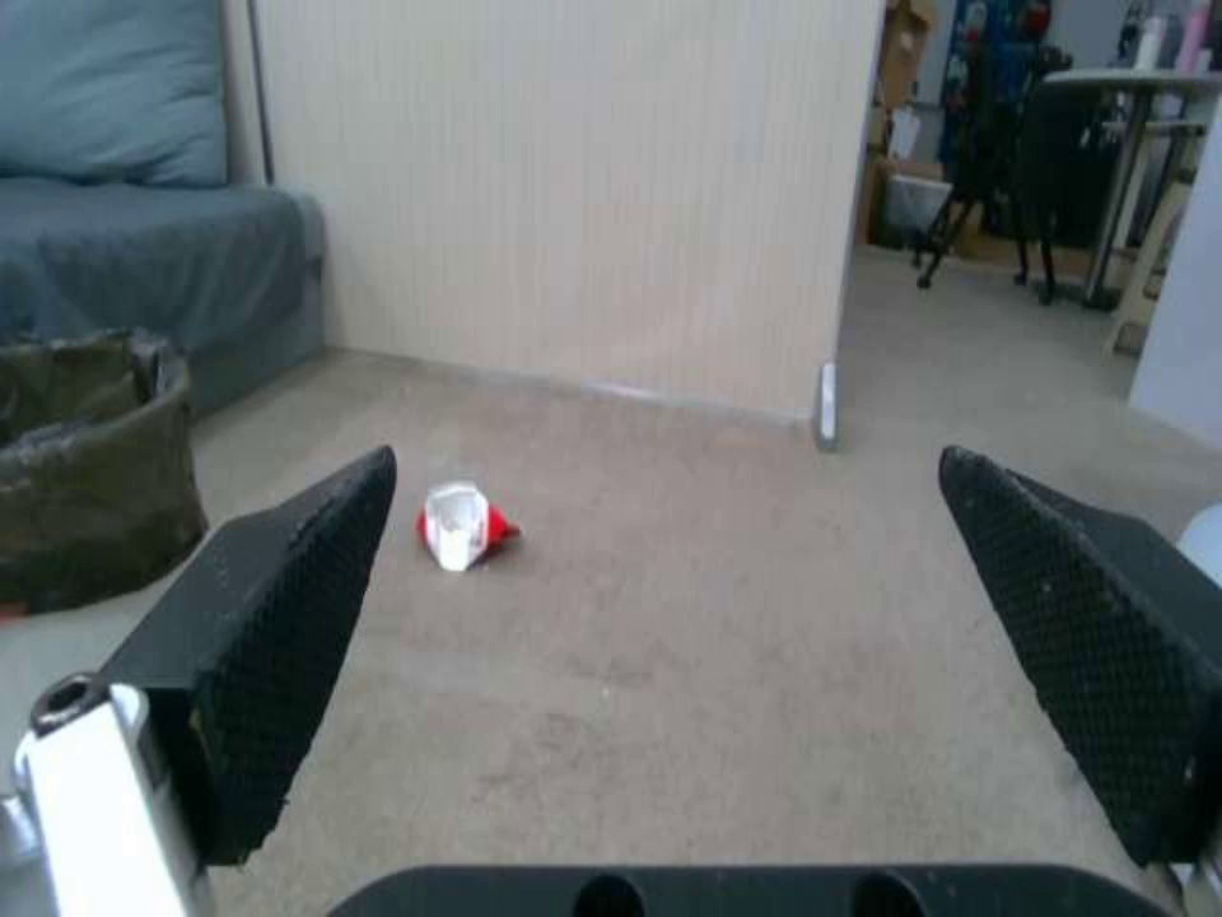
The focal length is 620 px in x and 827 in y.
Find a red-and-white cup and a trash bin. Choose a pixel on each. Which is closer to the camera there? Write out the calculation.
Red-and-white cup: pixel (461, 525), depth ≈ 84.9 cm
Trash bin: pixel (91, 460), depth ≈ 47.2 cm
Depths: 47.2 < 84.9
Closer: trash bin
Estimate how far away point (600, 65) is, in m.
1.281
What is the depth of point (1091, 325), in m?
2.511
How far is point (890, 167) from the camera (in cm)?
338.8
